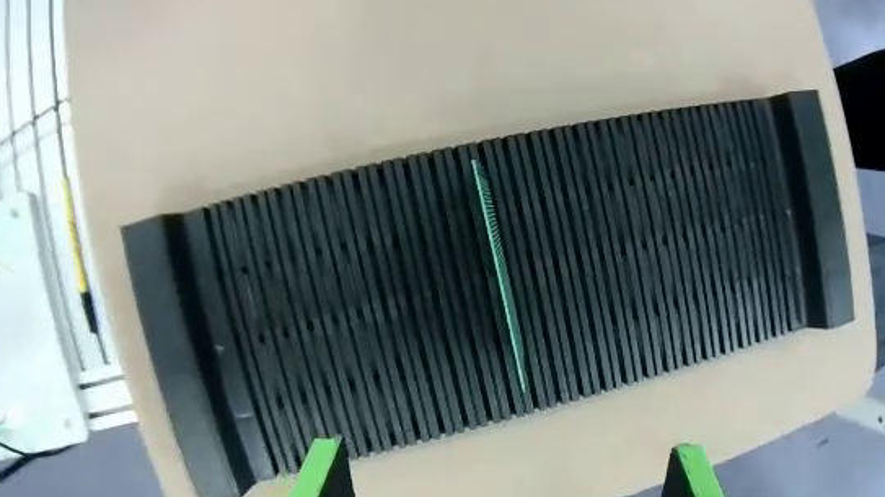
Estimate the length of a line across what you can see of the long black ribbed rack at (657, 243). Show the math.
Physical span ≈ 17.4 cm
Opposite edges: (463, 146), (531, 409)
Span in the image = √((531 - 463)² + (409 - 146)²) = 272 px
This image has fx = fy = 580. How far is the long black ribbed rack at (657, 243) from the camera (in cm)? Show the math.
Depth = focal length × physical span / span in the image = 580 × 17.4 / 272 = 37.1 cm
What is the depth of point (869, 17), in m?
1.41
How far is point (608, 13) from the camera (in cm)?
38.4
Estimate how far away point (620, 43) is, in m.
0.39
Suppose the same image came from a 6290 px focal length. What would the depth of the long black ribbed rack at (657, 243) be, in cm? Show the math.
Depth = focal length × physical span / span in the image = 6290 × 17.4 / 272 = 402.4 cm
